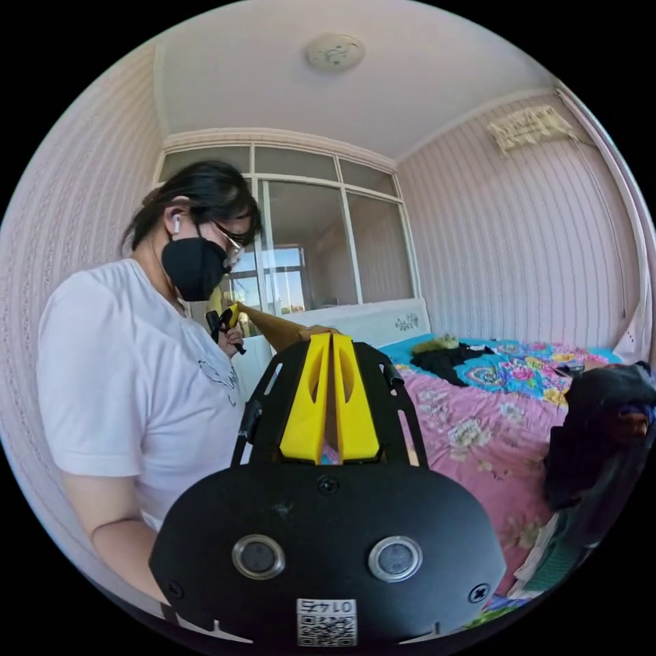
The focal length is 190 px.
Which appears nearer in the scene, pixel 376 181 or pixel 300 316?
pixel 300 316

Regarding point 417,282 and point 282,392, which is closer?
point 282,392

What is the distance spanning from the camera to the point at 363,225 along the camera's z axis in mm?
2032

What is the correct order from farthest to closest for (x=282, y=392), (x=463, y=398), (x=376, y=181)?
(x=376, y=181)
(x=463, y=398)
(x=282, y=392)

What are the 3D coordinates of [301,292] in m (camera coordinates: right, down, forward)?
(-0.260, -0.406, 1.815)

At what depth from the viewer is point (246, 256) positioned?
4.978ft

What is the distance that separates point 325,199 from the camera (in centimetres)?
175.9

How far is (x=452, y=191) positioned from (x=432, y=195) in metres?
0.270

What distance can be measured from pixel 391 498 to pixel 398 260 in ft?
8.415

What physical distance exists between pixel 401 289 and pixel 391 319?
0.589m

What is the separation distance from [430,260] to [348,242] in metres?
1.041

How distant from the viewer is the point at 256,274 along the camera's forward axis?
5.161 feet

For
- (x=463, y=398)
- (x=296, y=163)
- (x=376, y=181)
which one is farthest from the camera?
(x=376, y=181)

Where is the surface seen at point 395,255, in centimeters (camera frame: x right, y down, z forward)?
(85.4, -99.9, 222.6)

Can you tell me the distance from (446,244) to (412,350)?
1.304 metres

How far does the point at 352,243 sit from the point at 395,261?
2.259 ft

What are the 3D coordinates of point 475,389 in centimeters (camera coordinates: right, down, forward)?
(82.5, 31.0, 86.1)

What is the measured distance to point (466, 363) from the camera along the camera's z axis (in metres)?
1.220

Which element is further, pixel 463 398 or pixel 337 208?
pixel 337 208

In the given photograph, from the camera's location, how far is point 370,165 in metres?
1.861

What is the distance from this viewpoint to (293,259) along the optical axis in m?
1.743

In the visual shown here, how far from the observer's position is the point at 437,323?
6.995 ft

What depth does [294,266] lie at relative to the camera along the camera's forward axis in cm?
175.5
